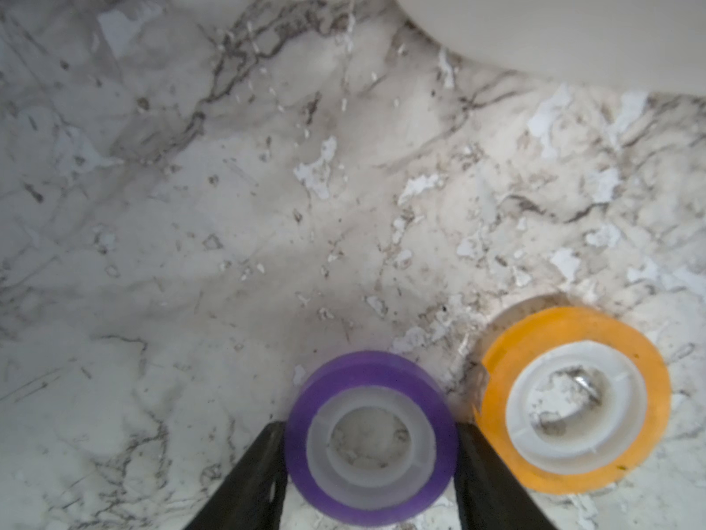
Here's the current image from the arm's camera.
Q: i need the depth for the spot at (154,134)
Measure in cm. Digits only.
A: 8.3
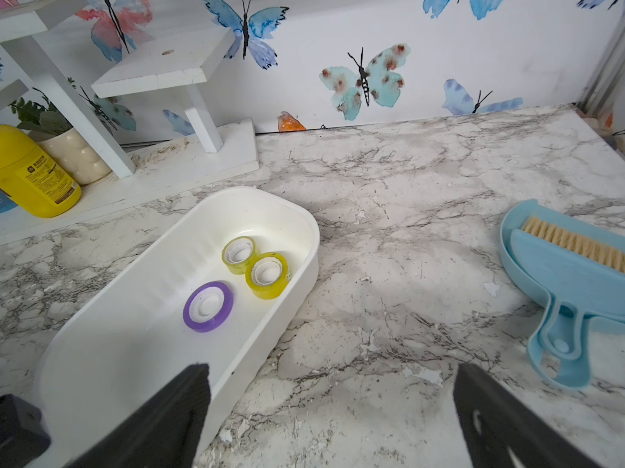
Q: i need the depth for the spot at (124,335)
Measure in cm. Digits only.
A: 27.5
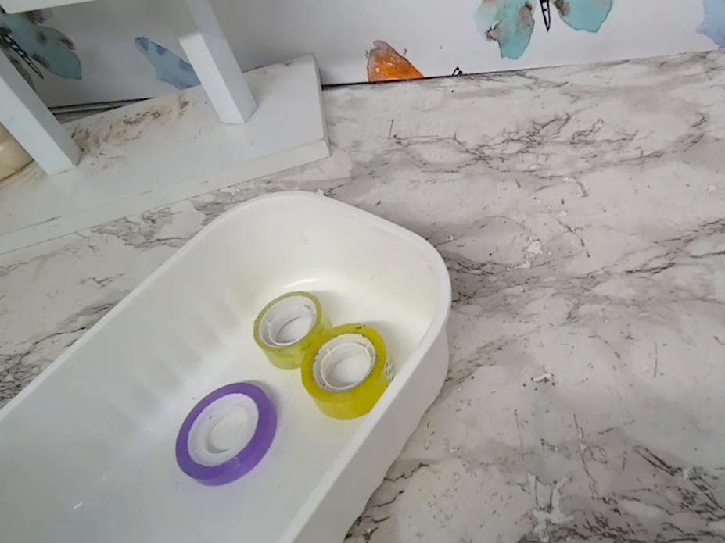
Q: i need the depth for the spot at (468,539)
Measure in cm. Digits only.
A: 23.3
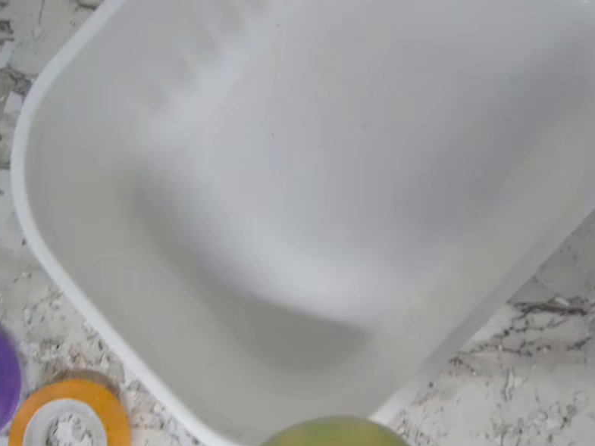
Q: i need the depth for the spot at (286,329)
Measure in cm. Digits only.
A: 22.8
